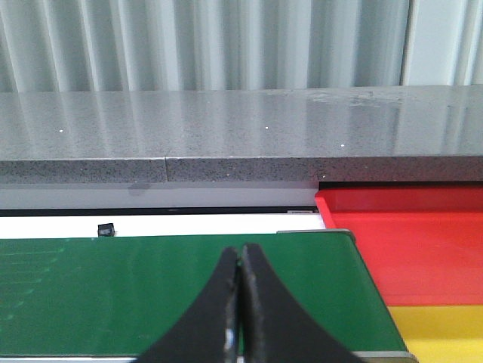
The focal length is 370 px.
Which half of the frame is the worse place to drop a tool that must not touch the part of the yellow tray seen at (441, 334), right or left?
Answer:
right
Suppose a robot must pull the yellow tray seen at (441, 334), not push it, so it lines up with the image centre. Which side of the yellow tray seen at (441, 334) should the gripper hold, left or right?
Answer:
left
